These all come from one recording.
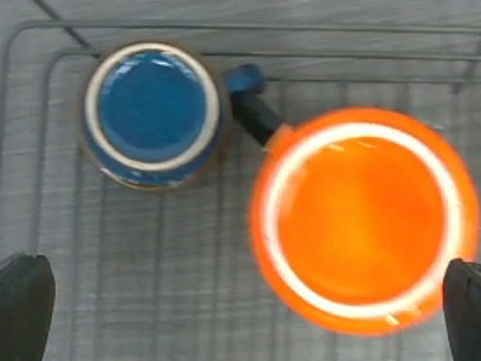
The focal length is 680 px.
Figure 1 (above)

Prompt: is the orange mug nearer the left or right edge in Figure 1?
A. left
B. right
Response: B.

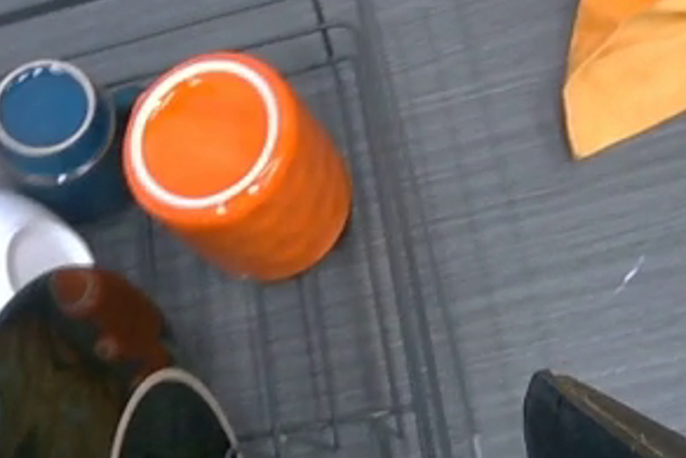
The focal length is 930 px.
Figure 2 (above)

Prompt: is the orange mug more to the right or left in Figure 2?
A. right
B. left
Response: B.

